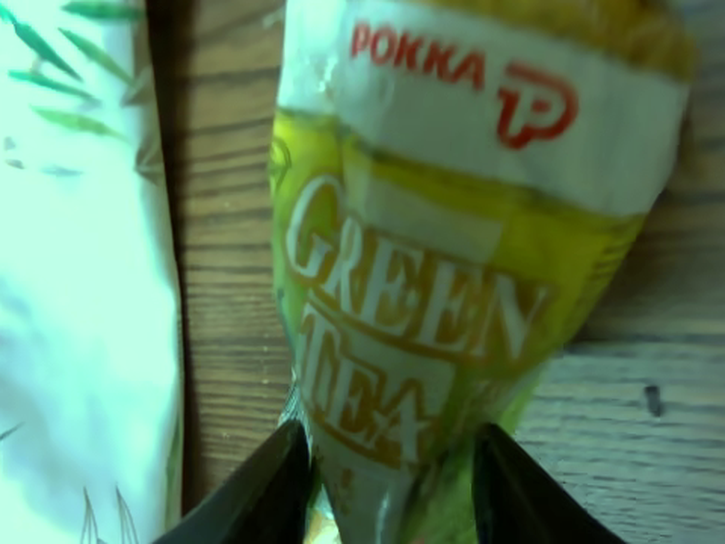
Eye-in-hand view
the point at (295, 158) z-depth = 7.4 cm
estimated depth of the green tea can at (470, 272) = 6.7 cm
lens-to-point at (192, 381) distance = 15.2 cm
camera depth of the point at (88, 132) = 10.1 cm
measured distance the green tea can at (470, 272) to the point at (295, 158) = 3.1 cm
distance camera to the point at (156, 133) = 11.5 cm
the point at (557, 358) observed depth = 10.8 cm
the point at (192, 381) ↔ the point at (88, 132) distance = 8.0 cm
